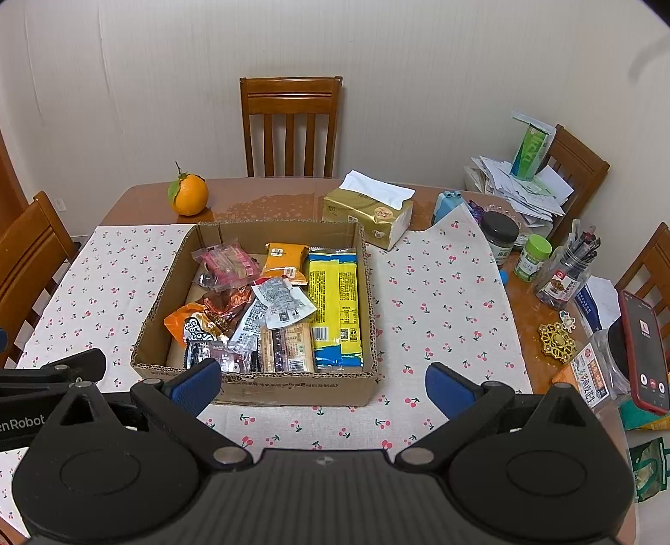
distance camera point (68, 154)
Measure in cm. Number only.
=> 114.8
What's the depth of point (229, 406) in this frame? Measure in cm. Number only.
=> 32.4
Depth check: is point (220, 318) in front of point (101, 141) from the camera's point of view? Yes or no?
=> Yes.
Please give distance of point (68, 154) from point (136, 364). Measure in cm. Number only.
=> 166.1
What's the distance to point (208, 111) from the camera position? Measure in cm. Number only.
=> 112.5
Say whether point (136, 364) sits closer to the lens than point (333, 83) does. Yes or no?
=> Yes.
